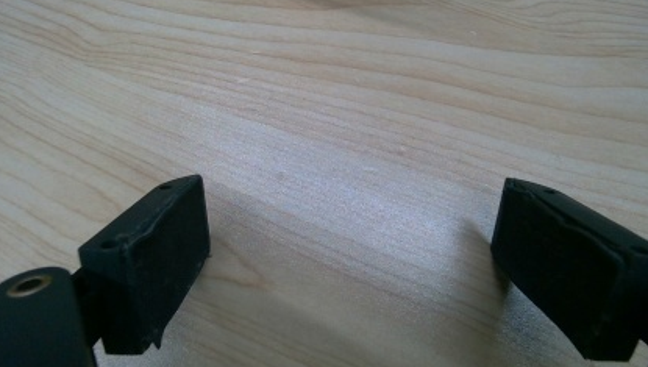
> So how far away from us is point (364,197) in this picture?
approx. 10.7 centimetres
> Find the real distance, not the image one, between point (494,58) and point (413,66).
approx. 3.3 centimetres
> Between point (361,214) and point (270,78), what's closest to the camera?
point (361,214)
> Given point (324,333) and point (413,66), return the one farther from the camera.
point (413,66)
